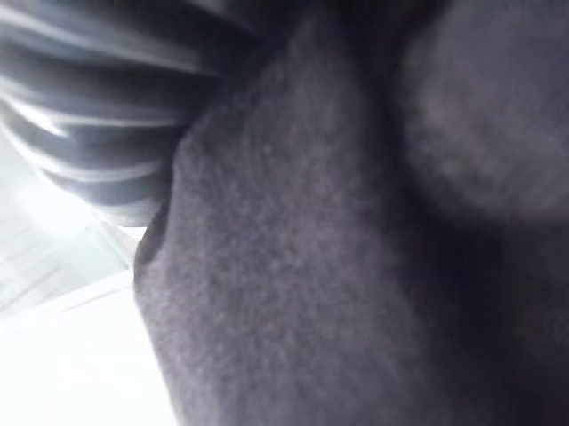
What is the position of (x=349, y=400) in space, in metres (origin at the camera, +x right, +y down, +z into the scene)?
(0.012, 0.029, 0.043)

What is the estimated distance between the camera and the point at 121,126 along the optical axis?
44mm

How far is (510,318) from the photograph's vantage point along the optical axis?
5.4cm

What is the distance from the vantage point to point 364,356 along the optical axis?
0.045 m

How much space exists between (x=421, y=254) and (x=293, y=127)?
36 mm

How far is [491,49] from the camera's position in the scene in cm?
5.2

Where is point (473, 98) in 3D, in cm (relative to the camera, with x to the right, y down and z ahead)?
(3.9, -2.5, 5.3)

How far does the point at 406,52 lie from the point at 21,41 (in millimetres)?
59

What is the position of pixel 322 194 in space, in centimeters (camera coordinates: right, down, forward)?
(0.9, -0.5, 5.1)

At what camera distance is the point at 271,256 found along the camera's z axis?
0.050 metres

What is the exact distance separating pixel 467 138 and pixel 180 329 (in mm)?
69

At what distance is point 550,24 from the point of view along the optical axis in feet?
0.161

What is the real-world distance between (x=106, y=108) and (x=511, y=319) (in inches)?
3.25

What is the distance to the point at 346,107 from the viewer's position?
0.165 ft

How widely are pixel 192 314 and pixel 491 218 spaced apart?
6.4 centimetres

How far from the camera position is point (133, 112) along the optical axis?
0.138ft

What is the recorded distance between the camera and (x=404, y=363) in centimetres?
4.5
